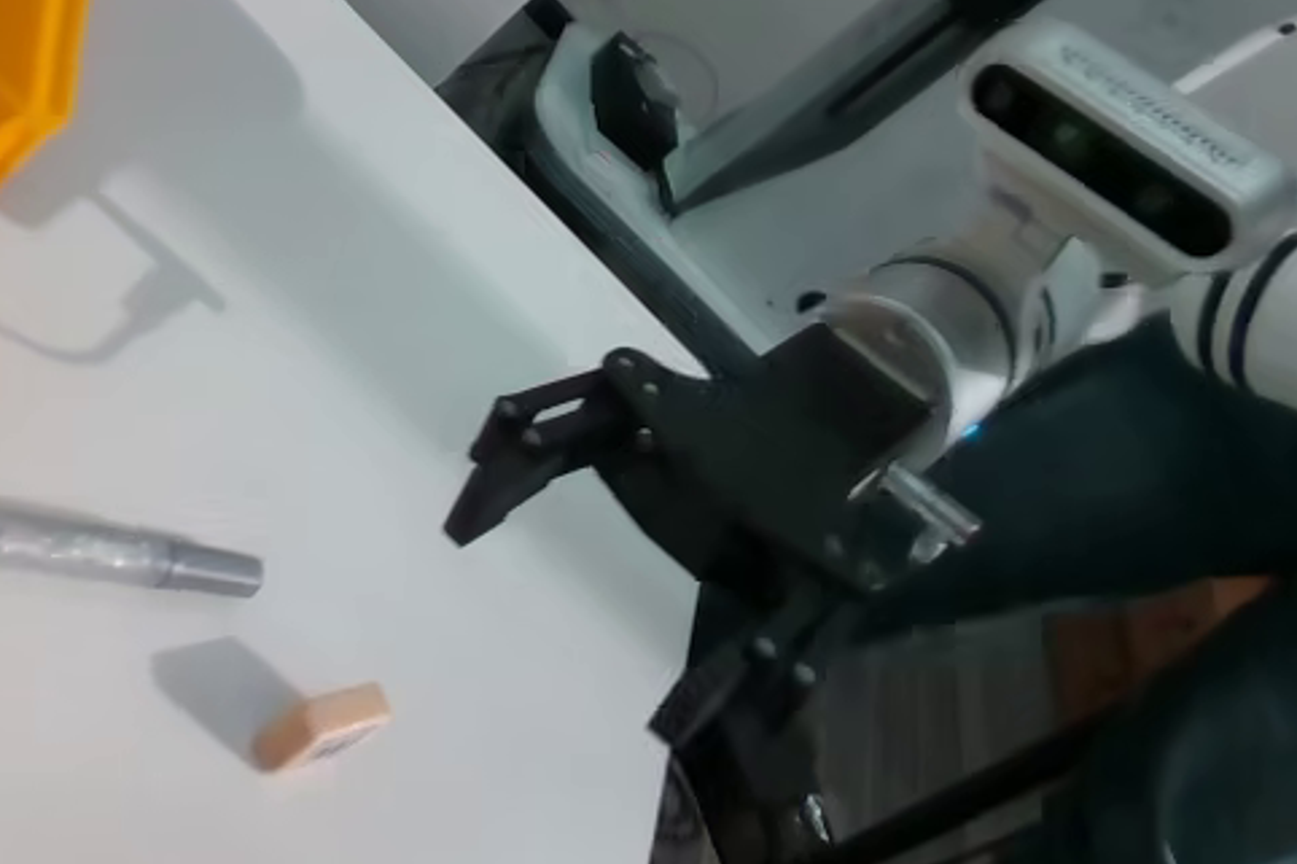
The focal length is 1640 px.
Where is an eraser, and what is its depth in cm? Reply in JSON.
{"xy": [324, 725], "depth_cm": 43.5}
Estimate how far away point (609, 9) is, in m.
2.17
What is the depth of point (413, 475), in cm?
56.4
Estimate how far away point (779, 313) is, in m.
2.09
